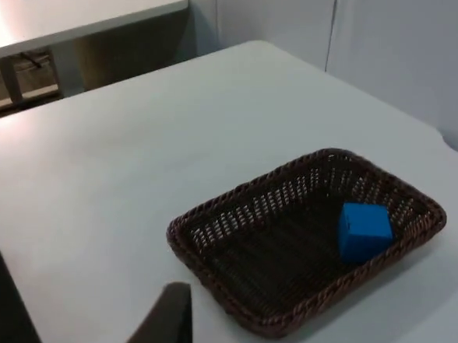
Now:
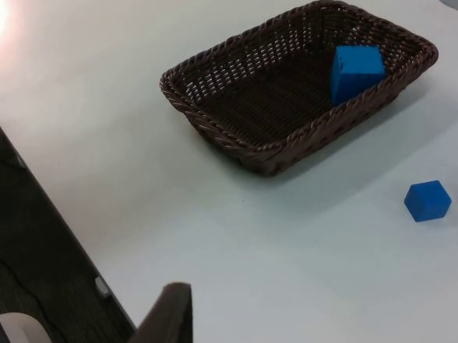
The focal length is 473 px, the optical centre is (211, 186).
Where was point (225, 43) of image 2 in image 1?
[234, 191]
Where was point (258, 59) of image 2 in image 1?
[265, 205]
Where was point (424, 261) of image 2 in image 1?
out of view
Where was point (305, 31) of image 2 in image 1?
[313, 177]
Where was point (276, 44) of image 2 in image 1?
[284, 190]
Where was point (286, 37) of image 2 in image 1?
[293, 183]
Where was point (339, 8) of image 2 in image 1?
[347, 158]
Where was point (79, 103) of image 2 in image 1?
[86, 239]
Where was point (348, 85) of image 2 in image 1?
[356, 244]
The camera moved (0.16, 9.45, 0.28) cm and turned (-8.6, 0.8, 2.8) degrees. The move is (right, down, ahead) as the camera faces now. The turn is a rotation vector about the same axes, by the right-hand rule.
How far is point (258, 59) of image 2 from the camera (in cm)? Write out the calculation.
In image 1: (265, 205)
Lens distortion: small
With the camera's turn undone = (265, 205) rotated by (8.6, -0.8, -2.8) degrees = (258, 131)
Parallax in y = 131 - 59 = 72 px
Pixels from centre = 131 - 186 = -55 px
Depth = (focal length * move down - pixels from centre * move ahead) / parallax = (473 * 9.45 - (-55) * 0.28) / 72 = (4469.85 - (-15.4)) / 72 = 4485.25 / 72 = 62.3 cm
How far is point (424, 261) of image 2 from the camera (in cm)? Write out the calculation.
In image 1: out of view, so can't triangulate
Estimated depth ~ 44.5 cm
